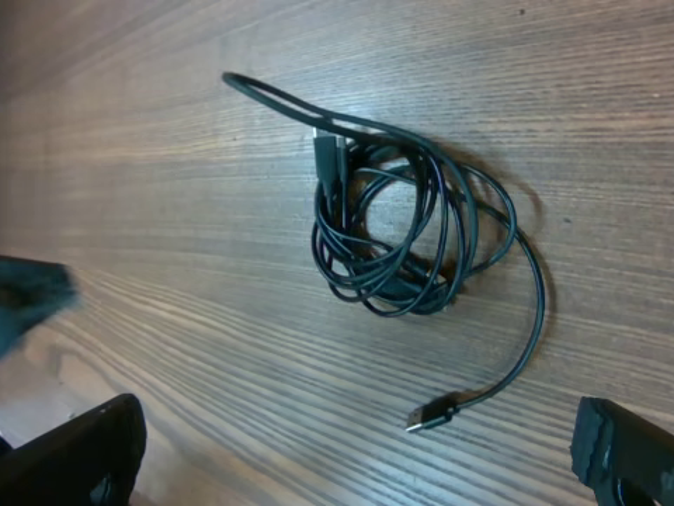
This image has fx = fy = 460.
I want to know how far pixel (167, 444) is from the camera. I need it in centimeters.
It's 43.5 centimeters away.

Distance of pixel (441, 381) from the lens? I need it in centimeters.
Maybe 25.5 centimeters.

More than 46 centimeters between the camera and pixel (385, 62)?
no

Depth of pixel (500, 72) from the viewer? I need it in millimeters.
235 millimeters or so.

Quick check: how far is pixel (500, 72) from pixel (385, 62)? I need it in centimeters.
approx 7.7 centimeters

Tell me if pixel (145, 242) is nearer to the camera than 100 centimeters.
yes

